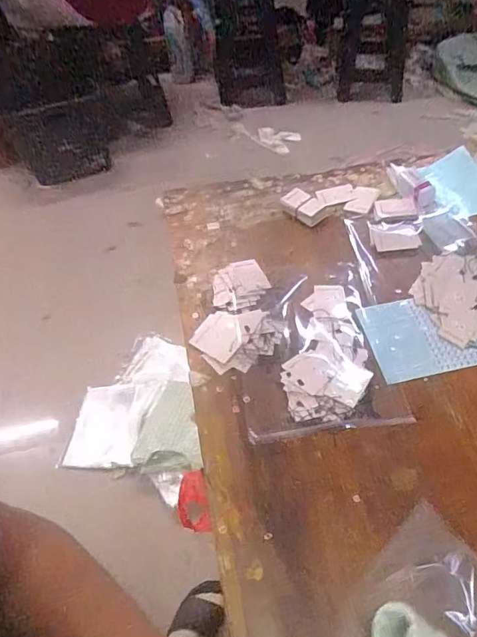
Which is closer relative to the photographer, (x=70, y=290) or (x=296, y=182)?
(x=296, y=182)

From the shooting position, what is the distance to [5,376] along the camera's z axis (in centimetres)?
239.0

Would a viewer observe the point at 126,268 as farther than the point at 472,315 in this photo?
Yes

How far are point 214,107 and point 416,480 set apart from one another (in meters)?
2.442

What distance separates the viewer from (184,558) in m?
1.265

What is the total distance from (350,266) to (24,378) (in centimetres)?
198.3

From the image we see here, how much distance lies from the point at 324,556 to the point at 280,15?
265.4cm

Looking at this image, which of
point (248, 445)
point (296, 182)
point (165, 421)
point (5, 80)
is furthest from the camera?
point (5, 80)

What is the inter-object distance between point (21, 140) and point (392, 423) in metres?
2.381

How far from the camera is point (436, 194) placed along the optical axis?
3.007 ft

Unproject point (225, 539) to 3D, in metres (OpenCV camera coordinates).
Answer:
(-0.016, 0.290, 0.596)

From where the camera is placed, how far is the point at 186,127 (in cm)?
257.4

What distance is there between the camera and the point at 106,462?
4.744ft

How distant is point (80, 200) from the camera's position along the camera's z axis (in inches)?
88.47

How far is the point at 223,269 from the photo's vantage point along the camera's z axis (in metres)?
0.877

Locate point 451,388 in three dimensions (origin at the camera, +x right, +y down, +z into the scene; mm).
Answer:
(334, 110, 690)

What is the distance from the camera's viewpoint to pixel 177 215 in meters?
1.019

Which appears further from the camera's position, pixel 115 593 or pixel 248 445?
pixel 248 445

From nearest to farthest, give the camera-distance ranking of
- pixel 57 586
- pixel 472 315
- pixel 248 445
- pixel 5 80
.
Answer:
pixel 57 586 < pixel 248 445 < pixel 472 315 < pixel 5 80

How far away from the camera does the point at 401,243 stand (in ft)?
2.884

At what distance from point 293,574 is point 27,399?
2.158 metres

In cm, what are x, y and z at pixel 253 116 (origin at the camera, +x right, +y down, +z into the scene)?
(9.9, -97.2, 247.6)

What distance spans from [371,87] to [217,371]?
2389 millimetres
